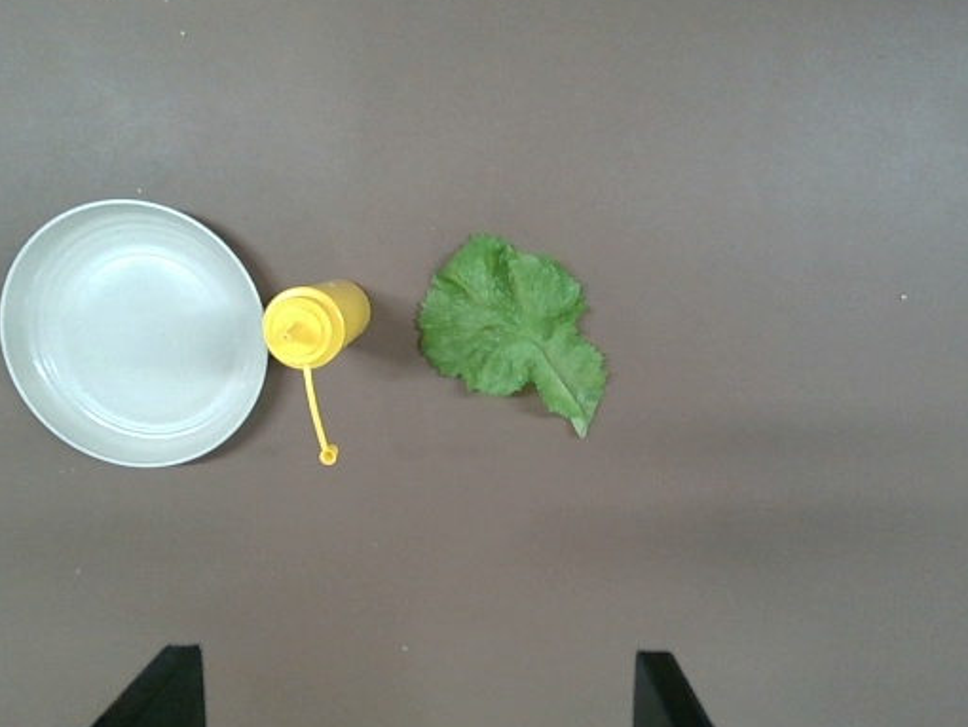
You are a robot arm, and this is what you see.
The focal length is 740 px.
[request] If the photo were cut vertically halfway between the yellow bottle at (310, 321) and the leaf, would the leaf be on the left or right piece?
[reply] right
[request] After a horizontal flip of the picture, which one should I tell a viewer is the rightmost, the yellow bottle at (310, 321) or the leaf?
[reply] the yellow bottle
